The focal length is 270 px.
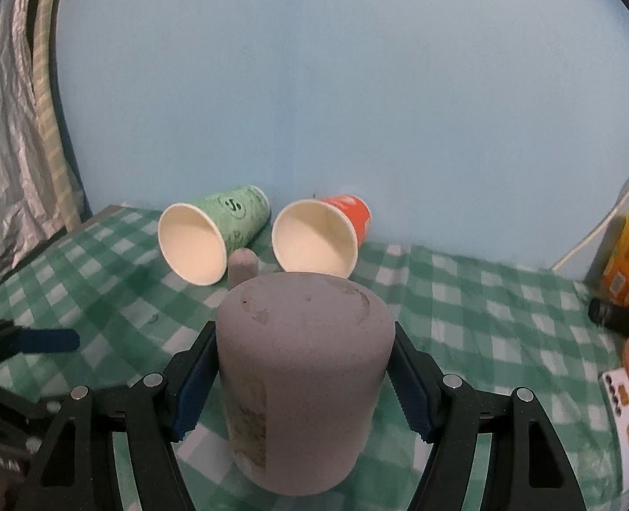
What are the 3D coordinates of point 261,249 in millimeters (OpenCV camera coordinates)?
(-62, -7, 316)

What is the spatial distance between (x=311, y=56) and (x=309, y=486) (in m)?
0.363

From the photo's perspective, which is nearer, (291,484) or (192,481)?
(291,484)

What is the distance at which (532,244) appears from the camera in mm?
290

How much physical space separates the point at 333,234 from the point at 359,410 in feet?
0.730

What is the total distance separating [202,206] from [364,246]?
20.0 cm

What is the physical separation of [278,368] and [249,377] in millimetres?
11

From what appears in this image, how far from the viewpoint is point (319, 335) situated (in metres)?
0.081

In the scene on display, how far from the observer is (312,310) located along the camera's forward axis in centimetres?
9.3

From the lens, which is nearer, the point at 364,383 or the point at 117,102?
the point at 364,383

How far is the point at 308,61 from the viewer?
0.824 ft

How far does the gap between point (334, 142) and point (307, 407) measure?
11.39 inches

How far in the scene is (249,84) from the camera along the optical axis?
0.917 feet

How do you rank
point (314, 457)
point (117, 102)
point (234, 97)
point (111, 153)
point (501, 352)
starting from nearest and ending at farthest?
point (314, 457) → point (501, 352) → point (234, 97) → point (117, 102) → point (111, 153)

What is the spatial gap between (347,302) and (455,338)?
0.566 ft

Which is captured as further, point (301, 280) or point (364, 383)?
point (301, 280)

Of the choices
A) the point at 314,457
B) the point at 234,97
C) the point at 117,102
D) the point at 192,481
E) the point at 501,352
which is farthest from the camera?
the point at 117,102

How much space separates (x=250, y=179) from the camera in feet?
1.156

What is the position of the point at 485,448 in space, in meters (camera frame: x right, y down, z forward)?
(0.122, 0.134, 0.126)

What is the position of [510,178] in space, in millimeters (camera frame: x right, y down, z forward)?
(241, -94, 261)

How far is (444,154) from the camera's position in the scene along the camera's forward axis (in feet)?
0.897

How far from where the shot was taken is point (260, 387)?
0.248 ft

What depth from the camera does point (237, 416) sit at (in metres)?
0.084
